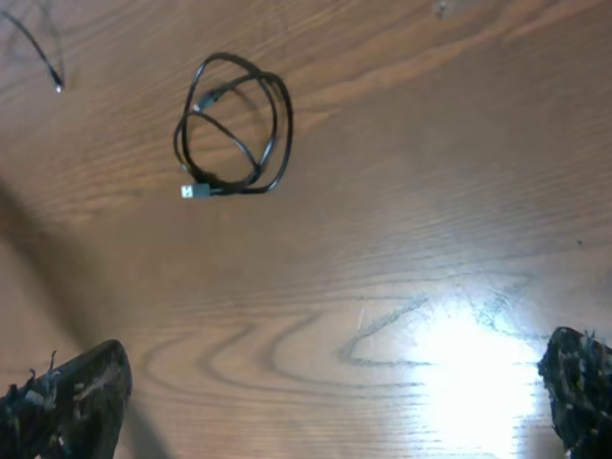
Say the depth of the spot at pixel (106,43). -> 49.4 cm.
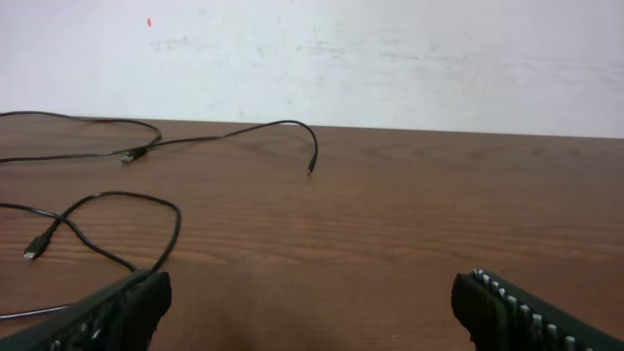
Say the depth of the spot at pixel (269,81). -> 57.5 cm.
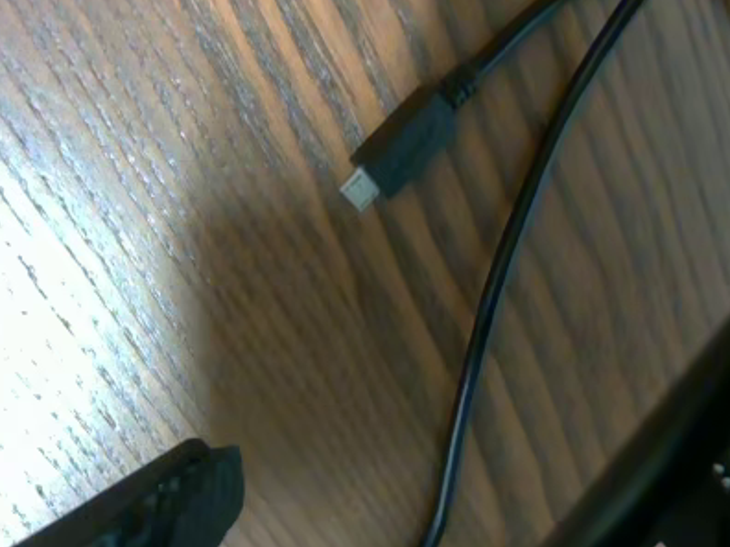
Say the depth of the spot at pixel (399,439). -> 14.0 cm.
